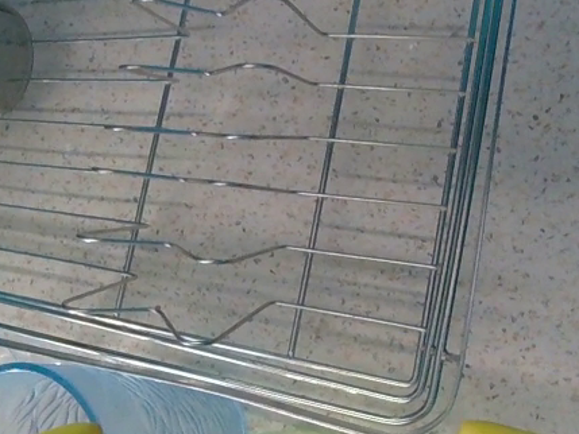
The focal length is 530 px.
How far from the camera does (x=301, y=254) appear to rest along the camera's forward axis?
30.5 centimetres

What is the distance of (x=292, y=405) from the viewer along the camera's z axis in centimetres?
28.6

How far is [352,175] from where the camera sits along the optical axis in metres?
0.306

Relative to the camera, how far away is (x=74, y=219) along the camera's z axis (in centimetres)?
36.0

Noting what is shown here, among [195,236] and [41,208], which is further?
[41,208]

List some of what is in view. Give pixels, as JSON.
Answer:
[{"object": "blue cup", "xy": [53, 423]}]

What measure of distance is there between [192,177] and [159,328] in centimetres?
9.7

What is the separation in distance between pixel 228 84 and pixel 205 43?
3.6cm

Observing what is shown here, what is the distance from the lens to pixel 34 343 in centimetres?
34.7

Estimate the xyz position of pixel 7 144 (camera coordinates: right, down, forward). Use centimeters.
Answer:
(-21.3, -5.5, 39.4)

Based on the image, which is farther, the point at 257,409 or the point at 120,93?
the point at 120,93

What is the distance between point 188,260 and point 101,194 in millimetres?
83

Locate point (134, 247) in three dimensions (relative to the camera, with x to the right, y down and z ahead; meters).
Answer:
(-0.101, 0.020, 0.340)

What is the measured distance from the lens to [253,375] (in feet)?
0.976

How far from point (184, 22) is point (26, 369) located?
0.263m

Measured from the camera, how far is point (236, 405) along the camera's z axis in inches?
11.34

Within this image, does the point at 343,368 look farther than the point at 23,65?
No

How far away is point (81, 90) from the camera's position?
15.08 inches
